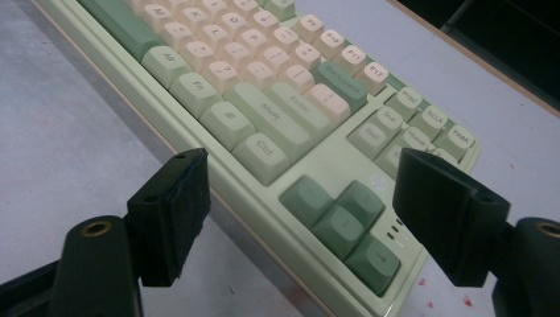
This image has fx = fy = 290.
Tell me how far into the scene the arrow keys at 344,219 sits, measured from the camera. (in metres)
About 0.121 metres.
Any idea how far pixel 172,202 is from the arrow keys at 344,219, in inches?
About 3.0 inches.
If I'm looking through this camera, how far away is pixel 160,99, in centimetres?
About 13.9 centimetres.
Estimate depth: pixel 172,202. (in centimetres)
About 6.7 centimetres.
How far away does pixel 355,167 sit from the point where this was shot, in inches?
About 5.9 inches.
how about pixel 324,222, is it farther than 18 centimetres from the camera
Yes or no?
No.
